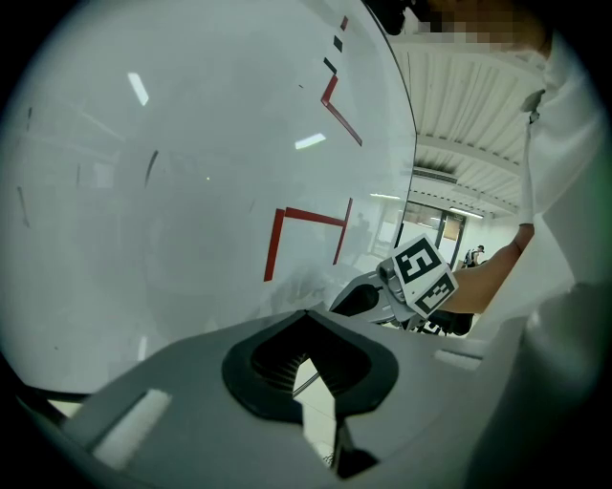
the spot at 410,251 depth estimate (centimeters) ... 17.4
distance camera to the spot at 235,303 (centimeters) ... 13.3
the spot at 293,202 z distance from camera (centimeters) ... 15.1
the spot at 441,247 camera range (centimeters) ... 321.0
